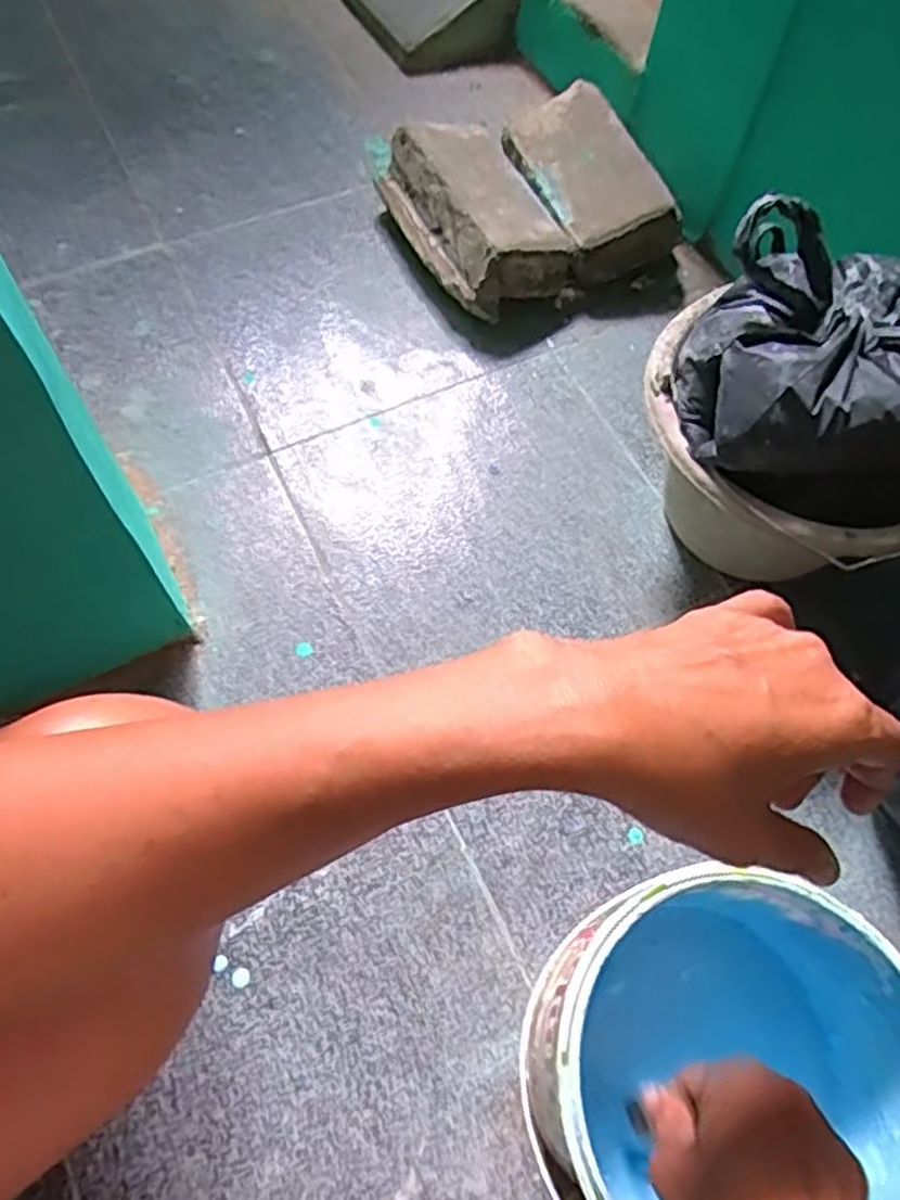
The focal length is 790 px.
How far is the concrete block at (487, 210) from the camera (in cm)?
81.9
